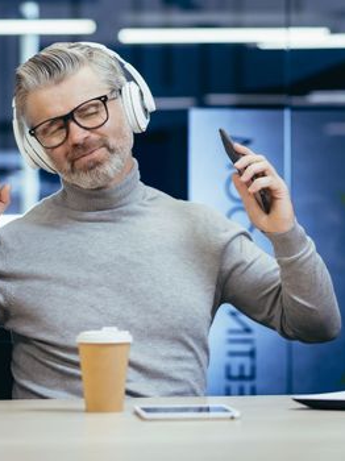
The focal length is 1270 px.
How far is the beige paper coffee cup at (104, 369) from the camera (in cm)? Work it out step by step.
Edges: (104, 327), (104, 412)
Physical span ≈ 12.2 cm
Span in the image = 412 - 327 = 85 px
Distance = focal length * physical span / span in the image = 1270 * 12.2 / 85 = 182.3 cm
